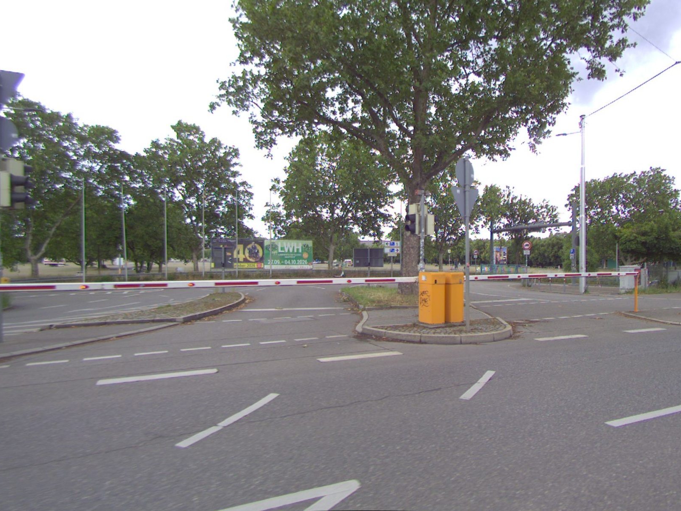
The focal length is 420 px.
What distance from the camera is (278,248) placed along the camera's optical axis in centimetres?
4291

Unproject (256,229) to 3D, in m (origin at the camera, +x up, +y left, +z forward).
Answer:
(2.68, 9.06, 46.51)

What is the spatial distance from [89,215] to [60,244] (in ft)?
11.2

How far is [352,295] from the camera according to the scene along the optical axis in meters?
16.3

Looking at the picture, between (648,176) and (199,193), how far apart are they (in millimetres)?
54890

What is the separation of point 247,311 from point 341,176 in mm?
26951

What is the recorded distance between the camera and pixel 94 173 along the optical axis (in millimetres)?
37384

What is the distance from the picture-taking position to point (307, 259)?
43919 mm

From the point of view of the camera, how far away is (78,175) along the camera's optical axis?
3592cm

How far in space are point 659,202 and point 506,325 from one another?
2270 inches

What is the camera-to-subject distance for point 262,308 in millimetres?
13452

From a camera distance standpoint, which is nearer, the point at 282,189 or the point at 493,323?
the point at 493,323

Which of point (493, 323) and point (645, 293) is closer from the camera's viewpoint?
point (493, 323)

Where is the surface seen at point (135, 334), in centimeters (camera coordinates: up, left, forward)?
(-155, 416, 882)

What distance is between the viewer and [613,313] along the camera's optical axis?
12.2 metres

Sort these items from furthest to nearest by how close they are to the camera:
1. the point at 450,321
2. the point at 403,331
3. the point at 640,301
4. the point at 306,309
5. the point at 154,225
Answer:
the point at 154,225 → the point at 640,301 → the point at 306,309 → the point at 450,321 → the point at 403,331

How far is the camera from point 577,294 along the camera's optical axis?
63.3ft

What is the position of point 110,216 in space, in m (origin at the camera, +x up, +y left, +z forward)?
(3.20, 19.68, 37.35)

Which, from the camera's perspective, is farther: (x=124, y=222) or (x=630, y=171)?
(x=630, y=171)

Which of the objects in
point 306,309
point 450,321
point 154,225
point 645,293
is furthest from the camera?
point 154,225

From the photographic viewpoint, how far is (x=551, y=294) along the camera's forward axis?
1927cm

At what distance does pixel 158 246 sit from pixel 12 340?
34.7 meters

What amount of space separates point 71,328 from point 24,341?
137 centimetres
